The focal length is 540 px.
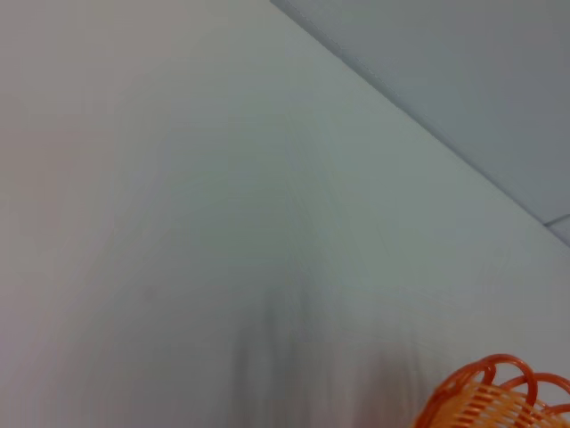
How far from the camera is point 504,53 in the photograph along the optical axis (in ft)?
1.215

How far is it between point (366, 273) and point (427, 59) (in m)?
0.183

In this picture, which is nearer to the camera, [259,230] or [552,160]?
[259,230]

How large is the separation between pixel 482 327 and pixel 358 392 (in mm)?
139

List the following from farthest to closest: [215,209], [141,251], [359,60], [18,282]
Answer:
[359,60], [215,209], [141,251], [18,282]

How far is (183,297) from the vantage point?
192 millimetres

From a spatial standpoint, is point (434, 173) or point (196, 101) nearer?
point (196, 101)

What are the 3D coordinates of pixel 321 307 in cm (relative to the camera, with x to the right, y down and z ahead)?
(1.9, 4.0, 24.1)

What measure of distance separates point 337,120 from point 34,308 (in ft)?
0.731

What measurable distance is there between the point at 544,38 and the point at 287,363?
0.283 metres

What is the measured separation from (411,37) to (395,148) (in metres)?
0.075

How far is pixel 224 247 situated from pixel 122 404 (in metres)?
0.075

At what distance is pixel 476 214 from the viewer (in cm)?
41.7

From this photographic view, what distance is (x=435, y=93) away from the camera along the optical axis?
0.403 m

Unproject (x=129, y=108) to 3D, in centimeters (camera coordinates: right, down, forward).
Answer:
(-5.9, -4.3, 21.6)

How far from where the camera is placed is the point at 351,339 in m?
0.246

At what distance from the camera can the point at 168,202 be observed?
207 millimetres

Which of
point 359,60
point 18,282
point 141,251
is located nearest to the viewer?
point 18,282

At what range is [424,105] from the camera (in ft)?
1.359

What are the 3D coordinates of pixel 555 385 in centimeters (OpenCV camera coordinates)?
(18.7, 11.5, 37.1)

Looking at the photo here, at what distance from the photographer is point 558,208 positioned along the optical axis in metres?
0.489

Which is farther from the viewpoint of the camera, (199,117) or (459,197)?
(459,197)

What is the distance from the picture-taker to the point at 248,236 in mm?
229
